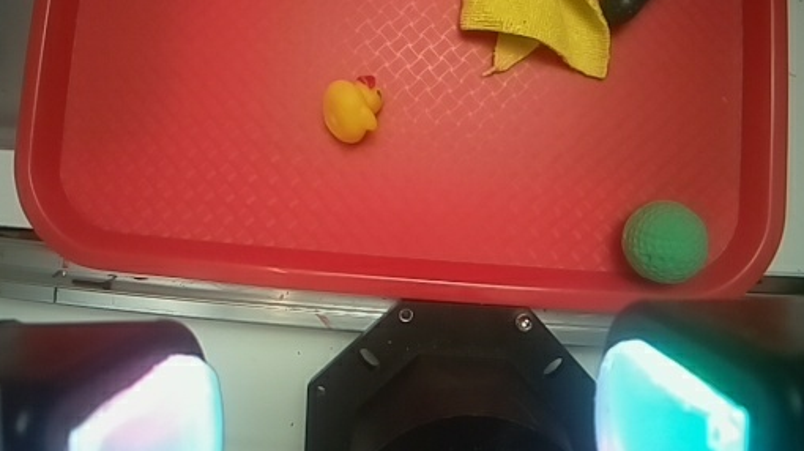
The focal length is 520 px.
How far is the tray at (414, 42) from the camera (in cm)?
28.6
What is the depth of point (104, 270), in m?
0.271
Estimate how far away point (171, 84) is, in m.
0.287
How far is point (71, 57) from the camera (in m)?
0.288
